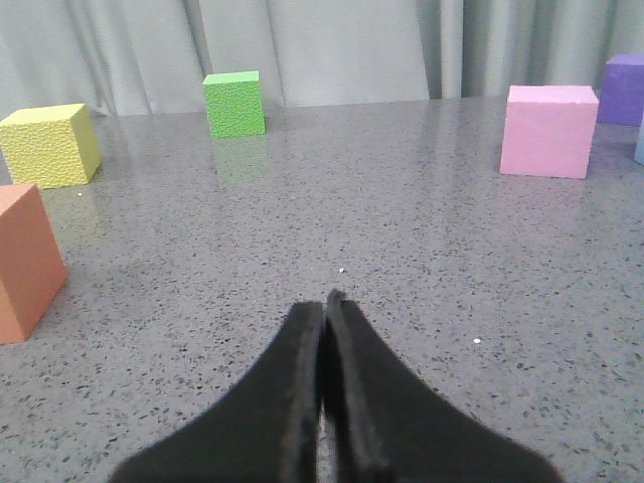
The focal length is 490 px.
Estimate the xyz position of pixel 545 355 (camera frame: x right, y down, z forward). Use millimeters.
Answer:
(96, 59, 213)

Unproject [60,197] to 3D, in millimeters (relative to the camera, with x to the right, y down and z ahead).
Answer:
(-221, -18, 419)

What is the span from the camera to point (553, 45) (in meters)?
0.654

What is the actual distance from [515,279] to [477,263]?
0.024 m

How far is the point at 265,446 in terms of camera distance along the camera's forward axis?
62 millimetres

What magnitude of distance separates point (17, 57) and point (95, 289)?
52.8 cm

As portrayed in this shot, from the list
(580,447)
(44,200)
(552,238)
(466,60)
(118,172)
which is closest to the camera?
(580,447)

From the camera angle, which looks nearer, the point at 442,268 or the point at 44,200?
the point at 442,268

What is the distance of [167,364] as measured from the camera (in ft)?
0.734

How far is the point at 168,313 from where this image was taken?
0.259 meters

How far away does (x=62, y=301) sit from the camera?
0.905 feet

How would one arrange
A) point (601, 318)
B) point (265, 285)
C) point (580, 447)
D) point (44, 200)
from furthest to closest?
1. point (44, 200)
2. point (265, 285)
3. point (601, 318)
4. point (580, 447)

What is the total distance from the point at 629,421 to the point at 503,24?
1.868 ft

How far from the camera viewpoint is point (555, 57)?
655 mm

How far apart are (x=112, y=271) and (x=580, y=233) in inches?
11.36

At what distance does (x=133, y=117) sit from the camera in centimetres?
67.7

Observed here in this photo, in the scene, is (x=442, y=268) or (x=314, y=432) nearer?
(x=314, y=432)

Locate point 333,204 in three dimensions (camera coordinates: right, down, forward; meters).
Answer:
(0.008, -0.011, 0.371)

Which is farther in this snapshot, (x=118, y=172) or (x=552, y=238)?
(x=118, y=172)

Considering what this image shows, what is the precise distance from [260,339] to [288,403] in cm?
16.6

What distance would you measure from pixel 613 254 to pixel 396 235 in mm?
123

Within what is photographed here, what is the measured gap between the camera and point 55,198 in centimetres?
41.8

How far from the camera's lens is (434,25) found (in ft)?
2.113
